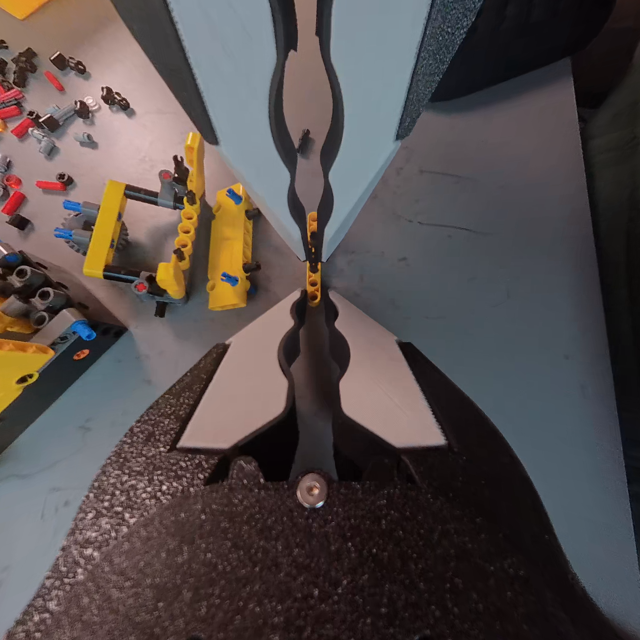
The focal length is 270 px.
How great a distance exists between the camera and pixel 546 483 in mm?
134

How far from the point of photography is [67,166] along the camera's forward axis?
17.3 cm

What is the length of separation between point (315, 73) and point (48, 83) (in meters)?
0.187

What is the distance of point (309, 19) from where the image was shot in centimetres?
20.1

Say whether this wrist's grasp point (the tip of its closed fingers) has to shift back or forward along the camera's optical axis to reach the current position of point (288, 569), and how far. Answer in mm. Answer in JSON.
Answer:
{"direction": "back", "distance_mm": 110}

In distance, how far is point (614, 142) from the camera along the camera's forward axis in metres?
0.179

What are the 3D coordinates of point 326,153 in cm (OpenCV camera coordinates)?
(0.3, -6.1, 9.9)

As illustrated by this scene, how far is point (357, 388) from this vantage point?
0.079 metres

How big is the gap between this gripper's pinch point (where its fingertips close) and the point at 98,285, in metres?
0.129

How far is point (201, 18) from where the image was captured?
0.065 meters

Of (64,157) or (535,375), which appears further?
(64,157)

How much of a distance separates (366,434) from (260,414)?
2.8 centimetres

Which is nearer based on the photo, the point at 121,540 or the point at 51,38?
the point at 121,540

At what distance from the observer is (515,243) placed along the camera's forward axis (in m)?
0.163

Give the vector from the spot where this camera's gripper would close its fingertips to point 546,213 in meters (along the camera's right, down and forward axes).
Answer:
(0.141, -0.052, 0.014)

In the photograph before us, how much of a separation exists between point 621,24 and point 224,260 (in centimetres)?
47.7

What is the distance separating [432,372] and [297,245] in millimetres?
81

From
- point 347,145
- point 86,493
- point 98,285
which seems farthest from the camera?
point 98,285

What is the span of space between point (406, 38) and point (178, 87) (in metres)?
0.063

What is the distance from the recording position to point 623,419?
0.478ft

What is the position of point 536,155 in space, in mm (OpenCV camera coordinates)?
(142, -108, 176)

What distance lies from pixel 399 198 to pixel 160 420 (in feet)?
0.558

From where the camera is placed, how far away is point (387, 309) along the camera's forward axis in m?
0.154

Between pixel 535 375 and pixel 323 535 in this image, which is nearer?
pixel 323 535

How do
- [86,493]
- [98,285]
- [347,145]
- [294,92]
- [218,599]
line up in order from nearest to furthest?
[218,599]
[347,145]
[86,493]
[98,285]
[294,92]

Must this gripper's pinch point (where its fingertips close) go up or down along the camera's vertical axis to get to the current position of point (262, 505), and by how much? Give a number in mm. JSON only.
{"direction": "down", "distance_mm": 49}

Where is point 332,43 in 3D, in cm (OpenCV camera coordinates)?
(0.3, -7.1, 6.9)
